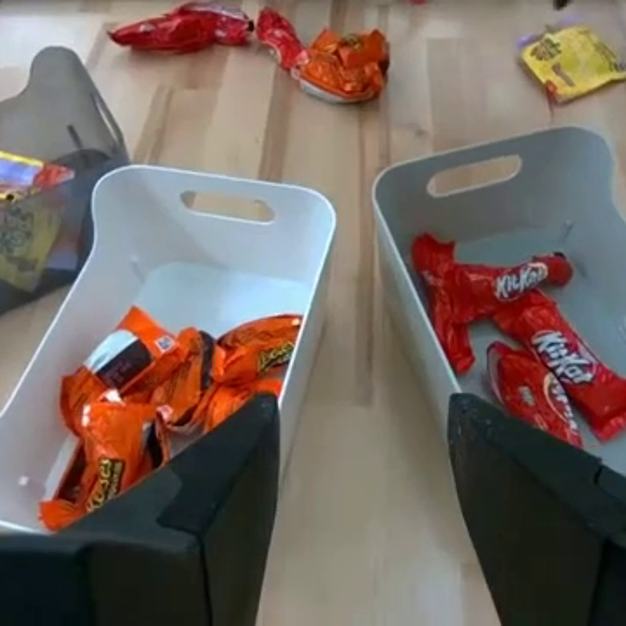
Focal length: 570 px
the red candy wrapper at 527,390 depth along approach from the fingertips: 17.0 cm
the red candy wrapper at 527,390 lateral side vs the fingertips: right
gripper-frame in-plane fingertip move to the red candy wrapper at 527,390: 10.2 cm to the right / 8.2 cm down
